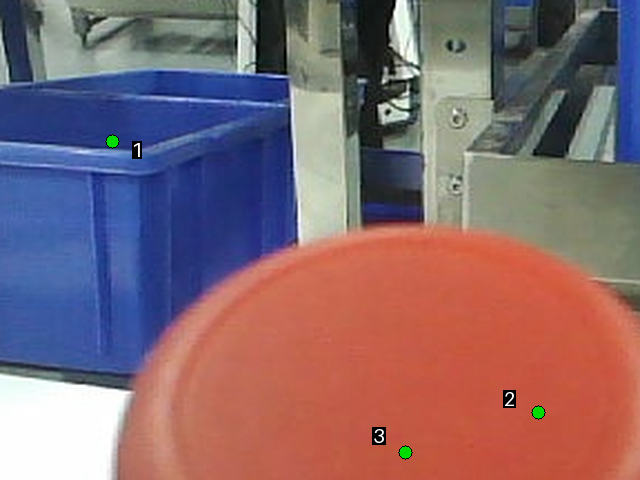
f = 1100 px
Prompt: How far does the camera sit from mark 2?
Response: ~7.5 cm

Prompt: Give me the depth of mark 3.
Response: ~7.3 cm

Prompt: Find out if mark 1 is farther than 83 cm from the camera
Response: Yes

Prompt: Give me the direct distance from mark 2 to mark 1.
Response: ~109.2 cm

